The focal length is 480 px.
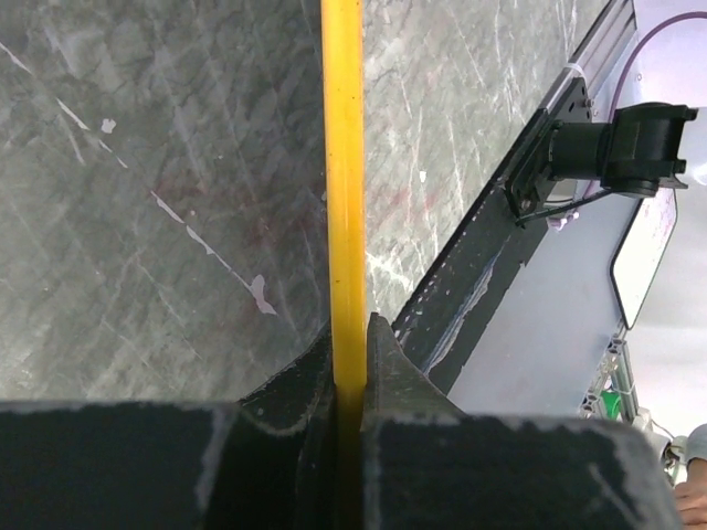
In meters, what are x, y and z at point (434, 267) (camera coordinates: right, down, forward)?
(0.078, 0.003, 0.450)

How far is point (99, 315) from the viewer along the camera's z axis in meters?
0.257

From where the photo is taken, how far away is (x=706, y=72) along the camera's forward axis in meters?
0.639

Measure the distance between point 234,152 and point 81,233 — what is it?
0.310 feet

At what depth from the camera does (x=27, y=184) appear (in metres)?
0.226

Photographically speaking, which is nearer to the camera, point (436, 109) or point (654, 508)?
point (654, 508)

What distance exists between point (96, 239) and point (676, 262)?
1.326 m

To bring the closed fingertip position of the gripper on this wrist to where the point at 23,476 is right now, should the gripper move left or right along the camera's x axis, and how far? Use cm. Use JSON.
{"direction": "left", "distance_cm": 2.5}

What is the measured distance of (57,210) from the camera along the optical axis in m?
0.236

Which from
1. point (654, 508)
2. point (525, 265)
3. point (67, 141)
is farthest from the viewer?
point (525, 265)

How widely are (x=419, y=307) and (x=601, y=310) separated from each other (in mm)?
492

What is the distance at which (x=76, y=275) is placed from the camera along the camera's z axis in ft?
0.809

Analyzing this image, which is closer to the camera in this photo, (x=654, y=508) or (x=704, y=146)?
(x=654, y=508)

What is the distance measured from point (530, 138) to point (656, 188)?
13.7 centimetres

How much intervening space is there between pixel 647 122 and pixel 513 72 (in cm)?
13.8

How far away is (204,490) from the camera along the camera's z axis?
3.1cm

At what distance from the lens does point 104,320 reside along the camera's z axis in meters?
0.259

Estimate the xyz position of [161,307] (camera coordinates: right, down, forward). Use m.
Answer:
(-0.109, 0.024, 0.278)

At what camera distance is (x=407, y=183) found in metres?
0.398

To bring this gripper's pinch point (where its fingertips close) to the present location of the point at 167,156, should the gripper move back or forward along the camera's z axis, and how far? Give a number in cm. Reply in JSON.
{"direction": "forward", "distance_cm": 11.6}

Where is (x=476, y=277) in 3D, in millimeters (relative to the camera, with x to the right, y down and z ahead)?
(130, 13, 492)

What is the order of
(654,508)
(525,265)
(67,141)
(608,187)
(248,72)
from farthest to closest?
1. (525,265)
2. (608,187)
3. (248,72)
4. (67,141)
5. (654,508)

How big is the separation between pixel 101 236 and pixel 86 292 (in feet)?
0.096

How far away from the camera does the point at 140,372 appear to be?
0.277 metres

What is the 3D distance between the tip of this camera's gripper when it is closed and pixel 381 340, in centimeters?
3.4

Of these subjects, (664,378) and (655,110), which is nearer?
(655,110)

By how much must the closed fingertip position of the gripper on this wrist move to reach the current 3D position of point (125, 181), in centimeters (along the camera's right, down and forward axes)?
(-12.1, -6.1, 10.4)
